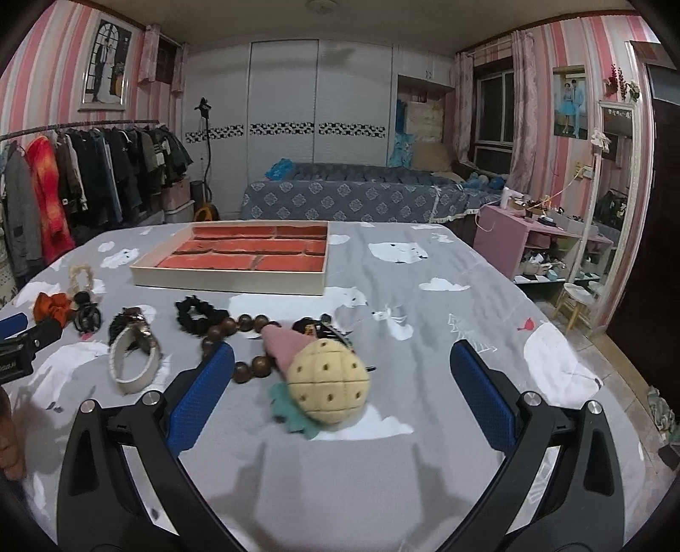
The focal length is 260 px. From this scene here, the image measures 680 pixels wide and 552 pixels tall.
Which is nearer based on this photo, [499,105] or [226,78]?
[499,105]

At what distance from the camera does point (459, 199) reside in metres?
1.68

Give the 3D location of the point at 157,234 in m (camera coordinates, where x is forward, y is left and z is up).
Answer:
(0.567, 0.479, 0.095)

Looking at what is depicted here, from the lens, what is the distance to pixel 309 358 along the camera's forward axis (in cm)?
18.0

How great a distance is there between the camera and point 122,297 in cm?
31.2

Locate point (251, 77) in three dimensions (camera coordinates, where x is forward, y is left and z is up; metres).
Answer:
(2.682, 1.179, 2.607)

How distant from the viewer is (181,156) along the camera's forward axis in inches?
84.38

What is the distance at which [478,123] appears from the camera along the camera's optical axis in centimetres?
281.0

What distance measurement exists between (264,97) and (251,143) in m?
0.68

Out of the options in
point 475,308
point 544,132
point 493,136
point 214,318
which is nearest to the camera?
point 214,318

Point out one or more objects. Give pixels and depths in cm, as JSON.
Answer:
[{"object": "plush cone", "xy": [325, 383], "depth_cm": 16.7}]

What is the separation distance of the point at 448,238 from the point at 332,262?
0.29 m

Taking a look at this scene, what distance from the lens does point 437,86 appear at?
2965mm

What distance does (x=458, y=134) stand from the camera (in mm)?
2917

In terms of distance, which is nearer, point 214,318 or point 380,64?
point 214,318

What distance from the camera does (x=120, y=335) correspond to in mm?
204

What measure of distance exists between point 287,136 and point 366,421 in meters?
3.61

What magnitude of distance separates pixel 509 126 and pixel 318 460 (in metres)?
3.35
